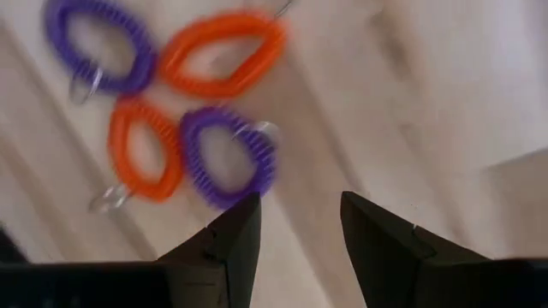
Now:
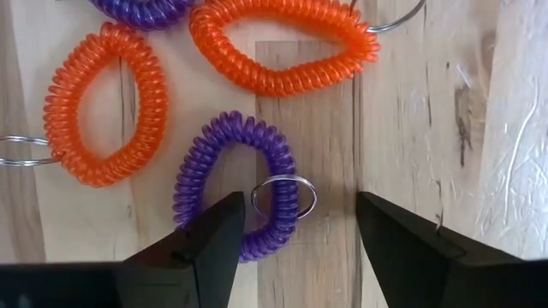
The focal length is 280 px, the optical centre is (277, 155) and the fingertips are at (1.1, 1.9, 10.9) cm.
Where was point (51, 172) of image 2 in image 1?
[134, 203]
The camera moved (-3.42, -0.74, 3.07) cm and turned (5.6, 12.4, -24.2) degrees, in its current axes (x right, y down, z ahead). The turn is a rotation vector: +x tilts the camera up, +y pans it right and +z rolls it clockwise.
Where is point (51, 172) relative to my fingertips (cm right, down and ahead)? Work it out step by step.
Same point in image 1: (134, 203)
Lens distortion: small
Without the rotation = (134, 203) rotated by (-5.6, -12.4, 24.2) degrees = (31, 152)
Shift in x = 31 - 51 = -20 px
Pixels from centre = 31 - 277 = -246 px
Depth = (focal length · move right - pixels from centre · move ahead) / shift = (280 · (-3.42) - (-246) · 3.07) / (-20) = (-957.6 - (-755.22)) / (-20) = -202.38 / (-20) = 10.1 cm
Right of the camera ≈ -8.3 cm
Down from the camera ≈ 0.6 cm
Offset = (right, down, depth) - fingertips = (-8.3, 0.6, 10.1) - (1.1, 1.9, 10.9) = (-9.4, -1.3, -0.8) cm
If I closed now, would that point be between the fingertips? no
